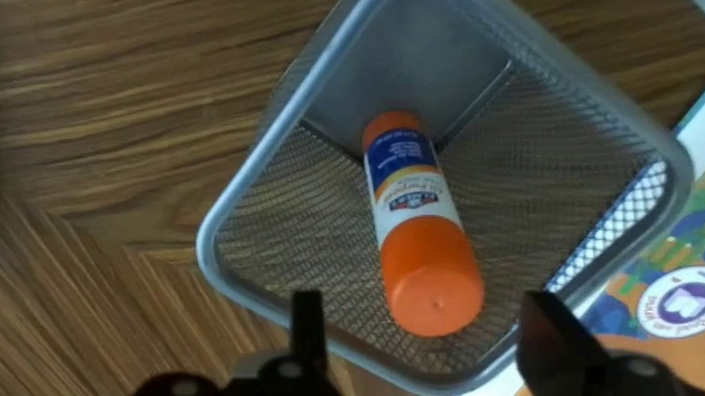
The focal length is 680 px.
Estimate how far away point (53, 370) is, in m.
0.348
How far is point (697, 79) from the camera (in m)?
0.264
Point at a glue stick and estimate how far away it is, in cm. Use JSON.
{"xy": [425, 250], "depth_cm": 19.2}
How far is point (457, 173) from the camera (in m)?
0.284
